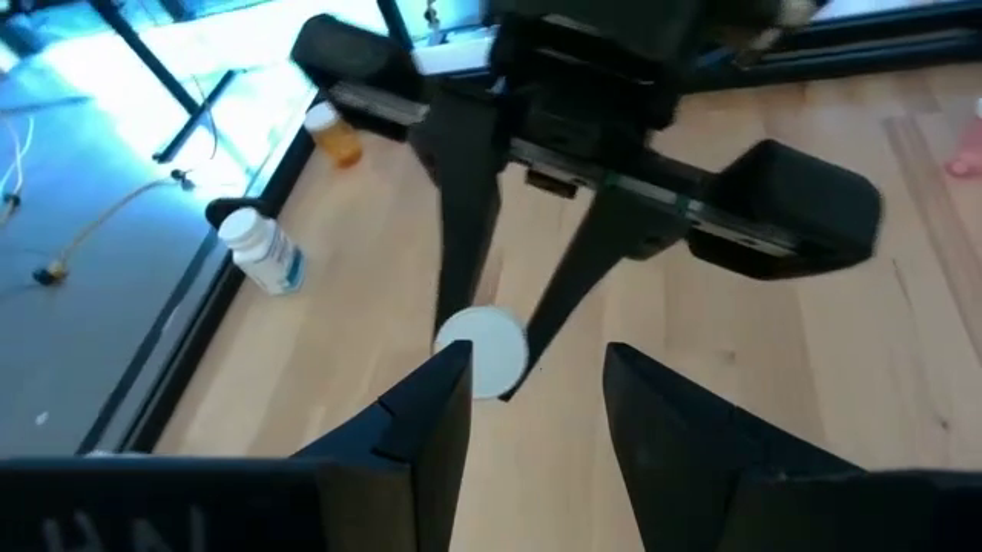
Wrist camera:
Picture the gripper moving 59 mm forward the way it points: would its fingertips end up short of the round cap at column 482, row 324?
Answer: No.
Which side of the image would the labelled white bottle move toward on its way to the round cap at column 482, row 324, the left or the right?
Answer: right
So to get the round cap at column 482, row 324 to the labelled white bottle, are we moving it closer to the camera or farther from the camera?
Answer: farther
